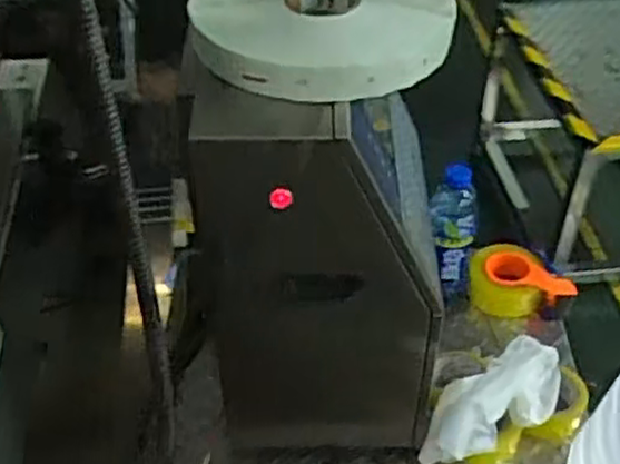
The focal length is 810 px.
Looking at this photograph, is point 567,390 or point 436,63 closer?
point 436,63

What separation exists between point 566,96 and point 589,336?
0.579 meters

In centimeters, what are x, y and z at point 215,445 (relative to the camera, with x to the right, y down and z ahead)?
(-13.0, 29.4, 109.7)

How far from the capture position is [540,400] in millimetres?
1092

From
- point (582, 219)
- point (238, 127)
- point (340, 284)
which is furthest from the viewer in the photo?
point (582, 219)

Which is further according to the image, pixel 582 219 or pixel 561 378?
pixel 582 219

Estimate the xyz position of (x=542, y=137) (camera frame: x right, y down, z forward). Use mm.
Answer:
(647, -261, 2278)

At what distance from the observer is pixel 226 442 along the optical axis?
1096 millimetres

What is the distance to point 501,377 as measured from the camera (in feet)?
3.510

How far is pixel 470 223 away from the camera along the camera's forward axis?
1246 mm

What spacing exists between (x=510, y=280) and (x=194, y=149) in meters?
0.682

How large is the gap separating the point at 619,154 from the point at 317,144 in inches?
43.05

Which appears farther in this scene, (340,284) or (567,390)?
(567,390)

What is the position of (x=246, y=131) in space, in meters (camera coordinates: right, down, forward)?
(-0.061, -0.096, 0.790)

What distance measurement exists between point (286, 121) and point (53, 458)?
851mm

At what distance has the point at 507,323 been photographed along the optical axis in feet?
4.227

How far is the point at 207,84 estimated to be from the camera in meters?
0.827

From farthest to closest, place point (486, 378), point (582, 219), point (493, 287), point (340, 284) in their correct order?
point (582, 219) → point (493, 287) → point (486, 378) → point (340, 284)

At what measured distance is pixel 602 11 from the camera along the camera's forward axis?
2011 mm

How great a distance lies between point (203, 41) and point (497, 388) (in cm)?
58.0

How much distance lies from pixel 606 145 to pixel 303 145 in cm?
108.1

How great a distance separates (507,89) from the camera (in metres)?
2.315

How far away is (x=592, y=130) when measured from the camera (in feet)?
5.498
